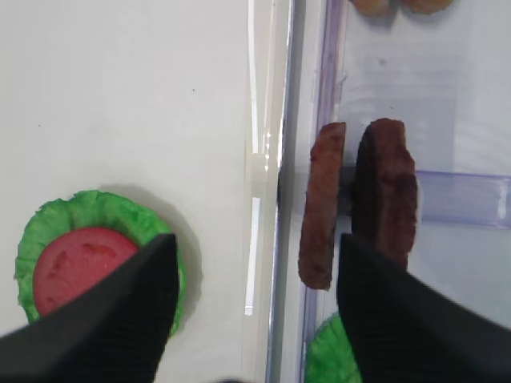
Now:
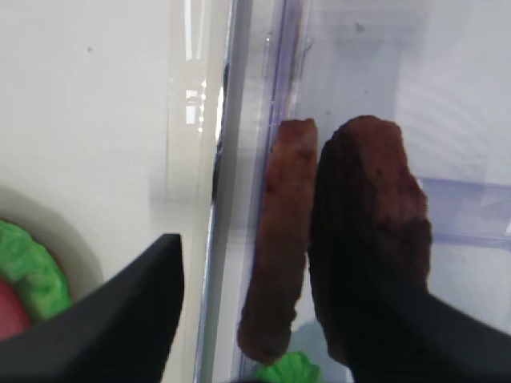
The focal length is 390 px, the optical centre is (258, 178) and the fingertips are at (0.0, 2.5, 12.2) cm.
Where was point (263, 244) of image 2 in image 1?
[310, 191]
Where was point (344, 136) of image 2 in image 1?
[368, 134]
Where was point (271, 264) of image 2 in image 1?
[315, 202]
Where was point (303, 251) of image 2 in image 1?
[335, 194]
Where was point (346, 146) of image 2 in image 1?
[367, 139]
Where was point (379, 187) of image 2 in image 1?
[383, 156]
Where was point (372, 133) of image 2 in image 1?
[383, 127]
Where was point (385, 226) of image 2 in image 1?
[384, 178]
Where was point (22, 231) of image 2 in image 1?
[151, 212]
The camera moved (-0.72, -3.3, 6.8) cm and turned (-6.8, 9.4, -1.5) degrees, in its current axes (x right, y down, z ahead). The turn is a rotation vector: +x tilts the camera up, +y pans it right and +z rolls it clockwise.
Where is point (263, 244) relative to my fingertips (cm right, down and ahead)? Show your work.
Match in image 1: (310, 191)
Lens distortion: small
With the camera's turn undone = (310, 191) rotated by (6.8, -9.4, 1.5) degrees = (246, 145)
Disparity in y = 145 - 244 = -99 px
Pixels from centre = 145 - 178 = -33 px
Depth = (focal length × move down - pixels from centre × move ahead) / disparity = (390 × (-3.3) - (-33) × 6.8) / (-99) = (-1287 - (-224.4)) / (-99) = -1062.6 / (-99) = 10.7 cm
Right of the camera = (x - centre x) × depth / focal length = (263 - 258) × 10.7 / 390 = 0.1 cm
Down from the camera = (y - centre y) × depth / focal length = (244 - 178) × 10.7 / 390 = 1.8 cm
From the fingertips = (right, down, depth) - fingertips = (0.1, 1.8, 10.7) - (0.0, 2.5, 12.2) = (0.1, -0.7, -1.5) cm
Between the fingers? maybe
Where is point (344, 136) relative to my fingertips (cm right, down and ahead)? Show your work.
Match in image 1: (368, 134)
Lens distortion: small
With the camera's turn undone = (368, 134) rotated by (6.8, -9.4, 1.5) degrees = (305, 90)
Disparity in y = 90 - 136 = -46 px
Pixels from centre = 90 - 178 = -88 px
Depth = (focal length × move down - pixels from centre × move ahead) / disparity = (390 × (-3.3) - (-88) × 6.8) / (-46) = (-1287 - (-598.4)) / (-46) = -688.6 / (-46) = 15.0 cm
Right of the camera = (x - centre x) × depth / focal length = (344 - 258) × 15.0 / 390 = 3.3 cm
Down from the camera = (y - centre y) × depth / focal length = (136 - 178) × 15.0 / 390 = -1.6 cm
From the fingertips = (right, down, depth) - fingertips = (3.3, -1.6, 15.0) - (0.0, 2.5, 12.2) = (3.3, -4.1, 2.8) cm
Between the fingers? no
